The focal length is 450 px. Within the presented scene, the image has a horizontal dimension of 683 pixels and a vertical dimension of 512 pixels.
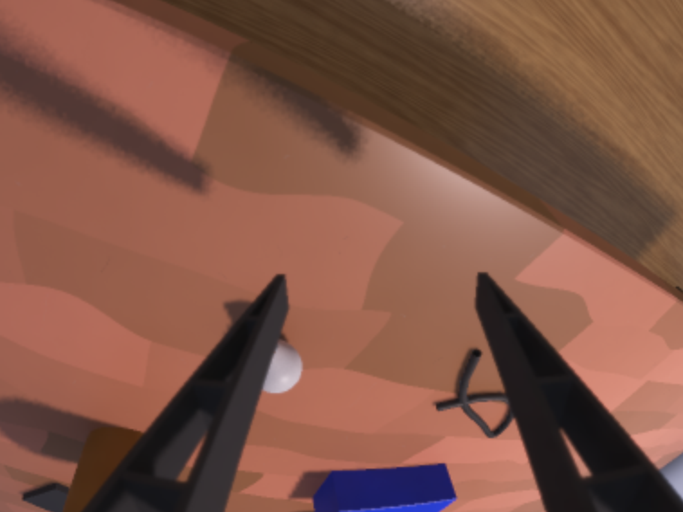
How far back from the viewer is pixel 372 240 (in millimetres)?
183

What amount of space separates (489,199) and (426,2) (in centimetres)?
70.6

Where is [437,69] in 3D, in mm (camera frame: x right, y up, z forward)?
(184, 365, 815)

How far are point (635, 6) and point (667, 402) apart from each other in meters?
0.849

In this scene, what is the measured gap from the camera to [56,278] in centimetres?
17.1

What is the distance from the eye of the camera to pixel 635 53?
82.3 centimetres

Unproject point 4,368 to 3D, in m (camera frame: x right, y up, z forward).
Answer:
(-0.197, -0.069, 0.207)

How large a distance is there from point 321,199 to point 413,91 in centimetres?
75.4

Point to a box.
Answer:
(381,498)

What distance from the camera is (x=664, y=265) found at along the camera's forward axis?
139.1cm

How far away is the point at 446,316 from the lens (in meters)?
0.224

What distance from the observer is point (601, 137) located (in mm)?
973

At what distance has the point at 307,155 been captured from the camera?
0.503 feet

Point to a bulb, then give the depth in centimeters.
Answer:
(283, 368), 19.6 centimeters

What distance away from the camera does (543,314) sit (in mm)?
240

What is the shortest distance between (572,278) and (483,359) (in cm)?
7.3
